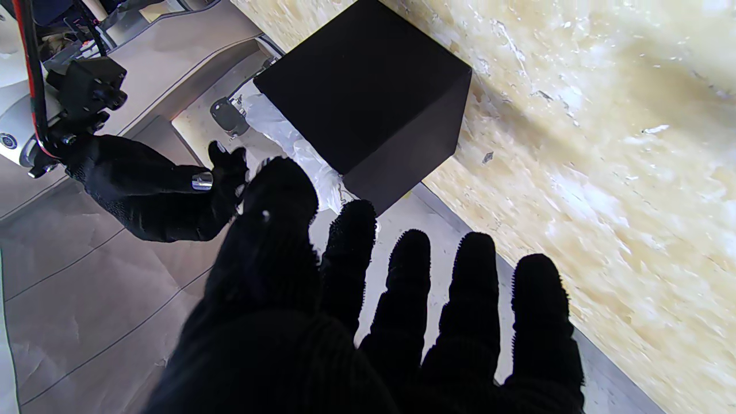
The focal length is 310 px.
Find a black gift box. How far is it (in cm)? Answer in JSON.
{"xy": [366, 87], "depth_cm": 27.8}
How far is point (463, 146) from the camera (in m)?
0.376
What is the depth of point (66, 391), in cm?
52.1
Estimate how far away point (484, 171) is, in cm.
37.5
